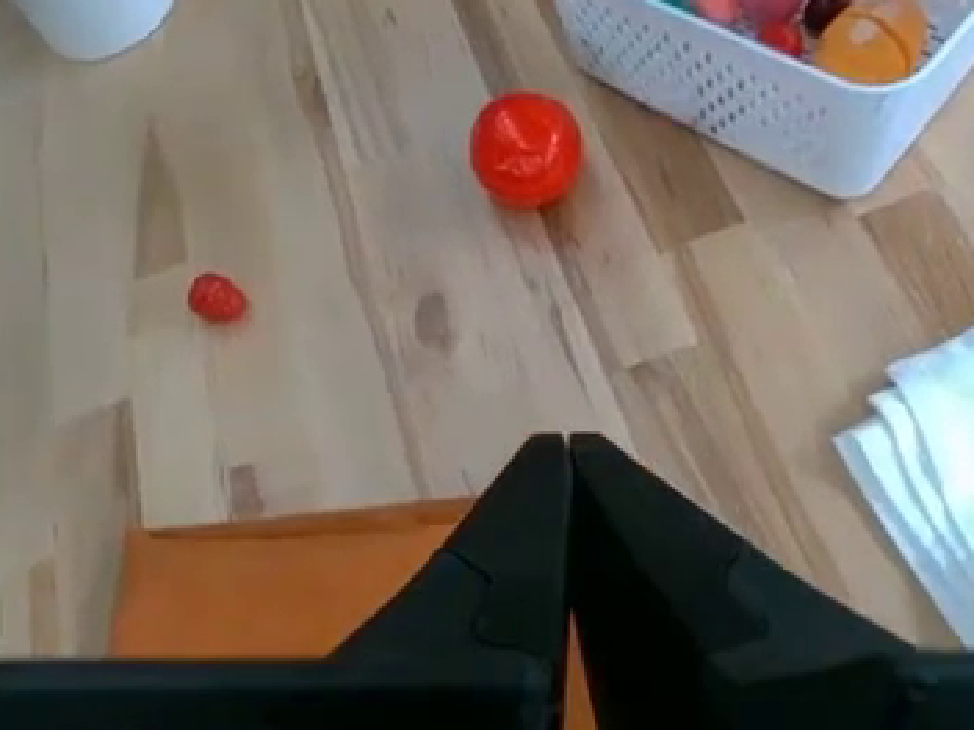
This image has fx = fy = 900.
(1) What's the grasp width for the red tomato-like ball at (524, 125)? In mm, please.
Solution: 52 millimeters
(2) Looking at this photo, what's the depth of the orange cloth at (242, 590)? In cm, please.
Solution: 37 centimeters
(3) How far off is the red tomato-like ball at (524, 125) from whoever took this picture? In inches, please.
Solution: 17 inches
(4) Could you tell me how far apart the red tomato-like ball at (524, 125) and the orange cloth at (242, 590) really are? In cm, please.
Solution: 24 centimeters
